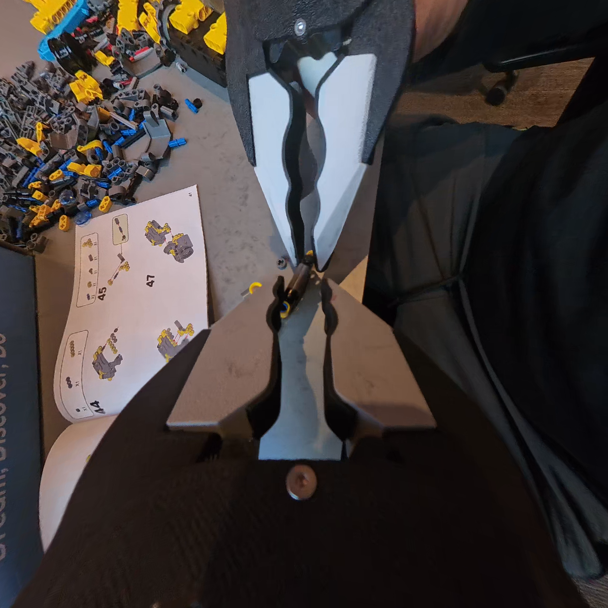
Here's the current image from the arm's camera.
> Could you work out the distance between the dark blue box at [16, 362] and pixel [335, 92] in inches? Answer in a sentence.
I'd say 11.5 inches.
> Please report the distance between the lens and the dark blue box at [16, 362]. Report lengths in inches. Answer in a sentence.
Its depth is about 7.9 inches.
> Guess how far pixel [335, 92] is from the lens. Report lengths in inches. Answer in a sentence.
The depth is 4.6 inches.
> Compare the depth of pixel [242, 30] and the open instruction booklet at [138, 263]; which is closer to the camera? Answer in a sentence.
The closer one is pixel [242, 30].
> Pixel [169, 375] — depth in inches? Answer in a sentence.
I'd estimate 3.0 inches.
